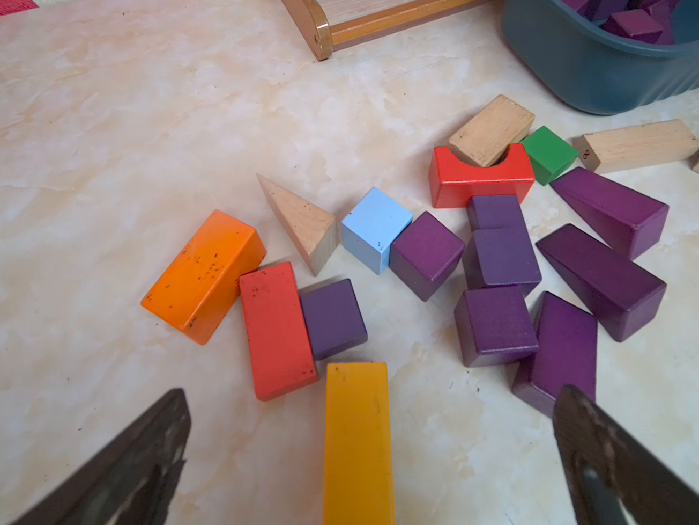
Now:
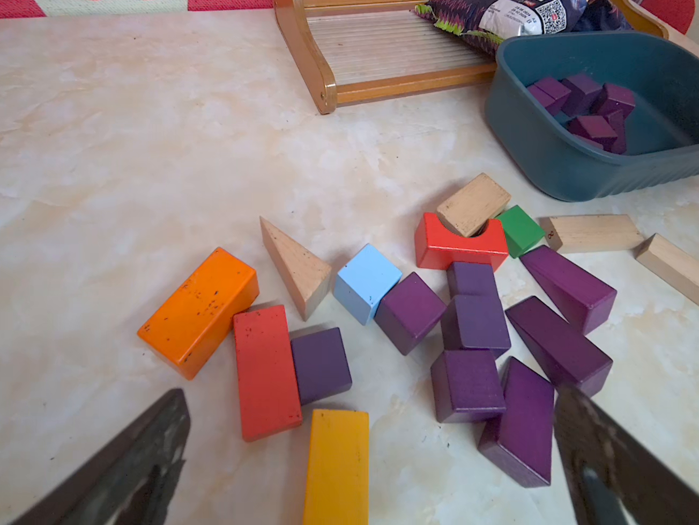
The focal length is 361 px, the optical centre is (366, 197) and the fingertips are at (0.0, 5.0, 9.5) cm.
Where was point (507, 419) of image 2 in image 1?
[542, 358]
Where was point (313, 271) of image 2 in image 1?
[315, 223]
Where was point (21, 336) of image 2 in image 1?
[41, 318]
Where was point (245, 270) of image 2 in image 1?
[244, 229]
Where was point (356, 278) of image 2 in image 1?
[360, 225]
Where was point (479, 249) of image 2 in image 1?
[500, 179]
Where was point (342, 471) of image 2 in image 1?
[361, 423]
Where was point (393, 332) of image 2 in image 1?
[409, 277]
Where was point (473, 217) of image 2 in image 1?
[491, 144]
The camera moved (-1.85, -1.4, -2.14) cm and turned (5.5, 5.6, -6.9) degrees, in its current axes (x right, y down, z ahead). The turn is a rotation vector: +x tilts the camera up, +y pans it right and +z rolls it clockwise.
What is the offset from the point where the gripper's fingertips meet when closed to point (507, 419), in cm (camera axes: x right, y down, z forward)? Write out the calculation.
In image 1: (542, 358)
Lens distortion: small
Without the rotation = (542, 358) rotated by (-5.5, -5.6, 6.9) degrees = (485, 412)
Disparity in x = 485 - 507 = -22 px
Pixels from centre = 485 - 366 = 119 px
Depth = (focal length * move right - pixels from centre * move ahead) / disparity = (361 * (-1.85) - 119 * (-2.14)) / (-22) = (-667.85 - (-254.66)) / (-22) = -413.19 / (-22) = 18.8 cm
Right of the camera ≈ 7.4 cm
Down from the camera ≈ 10.8 cm
From the fingertips = (right, down, depth) - fingertips = (7.4, 10.8, 18.8) - (0.0, 5.0, 9.5) = (7.4, 5.8, 9.3) cm
Would closing now pinch that exact spot? no
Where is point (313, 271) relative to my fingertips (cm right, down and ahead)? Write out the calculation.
In image 1: (315, 223)
Lens distortion: small
Without the rotation = (315, 223) rotated by (-5.5, -5.6, 6.9) degrees = (273, 250)
Disparity in x = 273 - 313 = -40 px
Pixels from centre = 273 - 366 = -93 px
Depth = (focal length * move right - pixels from centre * move ahead) / disparity = (361 * (-1.85) - (-93) * (-2.14)) / (-40) = (-667.85 - 199.02) / (-40) = -866.87 / (-40) = 21.7 cm
Right of the camera ≈ -3.2 cm
Down from the camera ≈ 4.2 cm
From the fingertips = (right, down, depth) - fingertips = (-3.2, 4.2, 21.7) - (0.0, 5.0, 9.5) = (-3.2, -0.8, 12.2) cm
Would closing now pinch that exact spot? no
